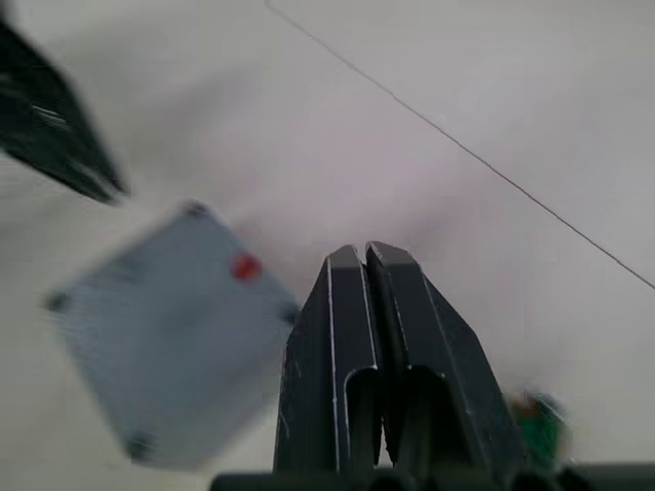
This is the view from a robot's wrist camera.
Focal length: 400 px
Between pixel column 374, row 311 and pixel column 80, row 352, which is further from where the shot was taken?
I think pixel column 80, row 352.
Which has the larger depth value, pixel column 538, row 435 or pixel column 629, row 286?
It's pixel column 629, row 286.
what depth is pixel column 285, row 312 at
Its depth is about 5.5 in.
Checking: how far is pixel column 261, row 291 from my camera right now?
It's 5.7 in away.
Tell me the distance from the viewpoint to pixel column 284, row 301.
Around 5.6 in.
